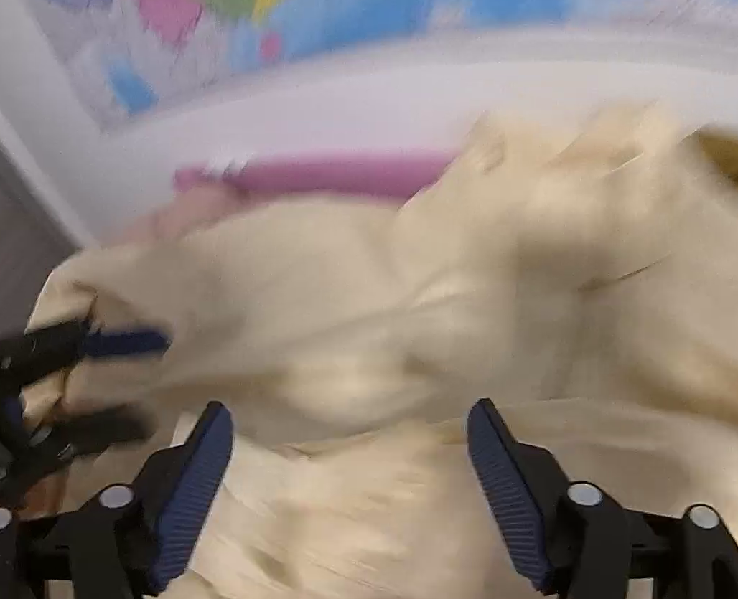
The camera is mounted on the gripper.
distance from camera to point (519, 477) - 8.1 cm
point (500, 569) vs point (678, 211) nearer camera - point (500, 569)
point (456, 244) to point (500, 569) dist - 21.4 cm
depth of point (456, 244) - 30.5 cm
